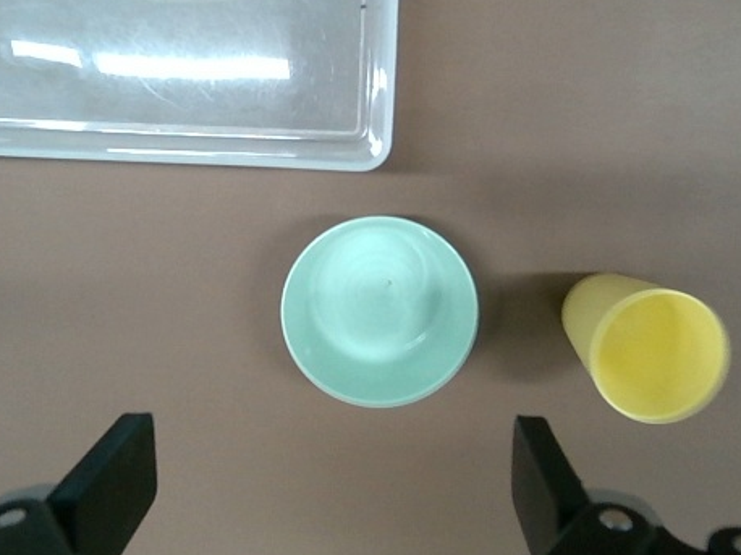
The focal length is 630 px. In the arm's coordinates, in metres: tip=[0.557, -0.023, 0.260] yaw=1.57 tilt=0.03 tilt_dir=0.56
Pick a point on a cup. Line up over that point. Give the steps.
Cup: at (652, 347)
Where the gripper would land: (351, 269)
Error right in the image ≈ 0.182 m
Error up in the image ≈ -0.043 m
Image right, in the arm's axes = (cos(yaw), sin(yaw)) = (cos(1.57), sin(1.57)) = (0.001, 1.000)
Image up, in the arm's axes = (-sin(yaw), cos(yaw)) = (-1.000, 0.001)
Move = error right × image right + error up × image up = 0.182 × (0.001, 1.000) + (-0.043) × (-1.000, 0.001) = (0.043, 0.182) m
New position = tip + move = (0.557, -0.023) + (0.043, 0.182) = (0.600, 0.159) m
Length of the move = √(0.043² + 0.182²) = 0.187 m
Already lined up (within 0.02 m)? 0.187 ≥ 0.02, so no
